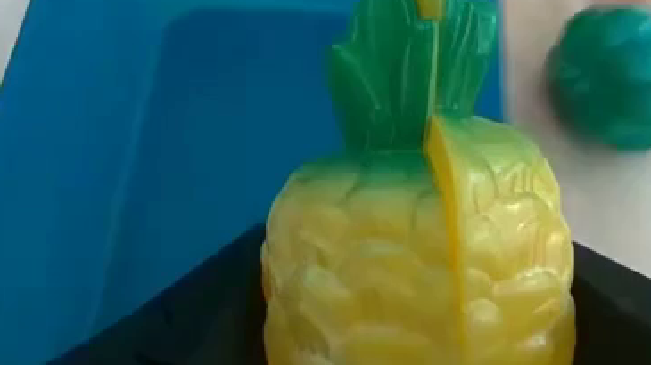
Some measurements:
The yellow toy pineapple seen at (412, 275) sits 7.1 centimeters from the camera.
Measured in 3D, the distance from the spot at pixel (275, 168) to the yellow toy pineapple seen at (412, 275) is 13.7 centimeters.
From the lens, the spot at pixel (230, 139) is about 20.9 centimeters away.
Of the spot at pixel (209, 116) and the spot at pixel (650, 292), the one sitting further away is the spot at pixel (209, 116).
